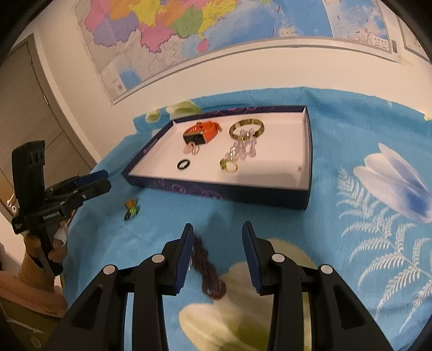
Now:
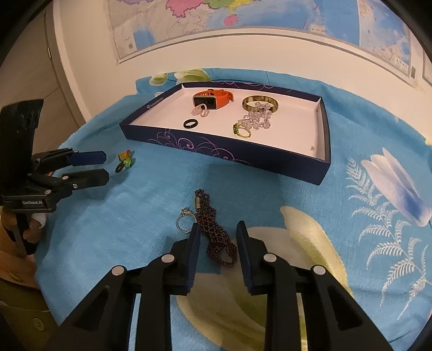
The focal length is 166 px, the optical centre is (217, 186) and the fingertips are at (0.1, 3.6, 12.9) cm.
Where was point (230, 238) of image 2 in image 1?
[220, 275]
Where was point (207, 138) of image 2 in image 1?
[196, 184]
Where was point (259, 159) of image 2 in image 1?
[244, 196]
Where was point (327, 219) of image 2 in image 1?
[314, 245]
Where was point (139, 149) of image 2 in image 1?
[142, 196]
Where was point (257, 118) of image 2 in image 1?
[243, 147]
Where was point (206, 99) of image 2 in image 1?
[194, 136]
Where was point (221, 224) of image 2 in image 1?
[212, 263]
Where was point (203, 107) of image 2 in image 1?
[193, 145]
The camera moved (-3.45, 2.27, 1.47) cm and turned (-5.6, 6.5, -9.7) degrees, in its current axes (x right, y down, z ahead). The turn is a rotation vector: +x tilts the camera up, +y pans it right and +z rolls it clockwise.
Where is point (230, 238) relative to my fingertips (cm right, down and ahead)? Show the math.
In image 1: (220, 275)
Lens distortion: large, but it has little effect on this depth
With the camera's turn undone = (220, 275) rotated by (5.6, -6.5, 9.7) degrees = (188, 254)
Parallax in x = 188 - 230 = -42 px
Pixels from centre = 188 - 217 = -29 px
Depth = (focal length * move right - pixels from centre * move ahead) / parallax = (166 * (-3.45) - (-29) * 1.47) / (-42) = (-572.7 - (-42.63)) / (-42) = -530.07 / (-42) = 12.6 cm
Right of the camera ~ 1.1 cm
Down from the camera ~ 4.1 cm
From the fingertips = (right, down, depth) - fingertips = (1.1, 4.1, 12.6) - (0.1, 3.6, 12.9) = (1.0, 0.5, -0.3) cm
Would the fingertips close on that exact spot? yes
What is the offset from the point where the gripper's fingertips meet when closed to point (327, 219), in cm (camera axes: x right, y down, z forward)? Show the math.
In image 1: (314, 245)
Lens distortion: too large to triangulate
Estimated depth ~ 11.9 cm
Right of the camera ~ 9.6 cm
Down from the camera ~ 2.9 cm
From the fingertips = (right, down, depth) - fingertips = (9.6, 2.9, 11.9) - (0.1, 3.6, 12.9) = (9.5, -0.7, -1.0) cm
Would the fingertips close on that exact spot? no
